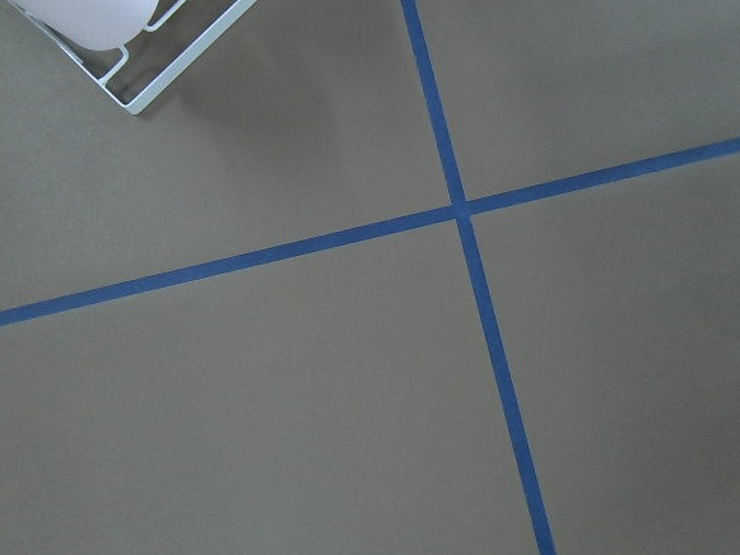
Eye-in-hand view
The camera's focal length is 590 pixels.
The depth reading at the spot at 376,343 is 39.1 cm.
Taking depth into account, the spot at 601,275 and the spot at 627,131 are 9.9 cm apart.
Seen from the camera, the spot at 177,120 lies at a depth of 41.4 cm.
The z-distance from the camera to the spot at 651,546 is 36.7 cm.
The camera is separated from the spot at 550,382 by 38.1 cm.
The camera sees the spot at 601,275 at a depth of 38.5 cm.
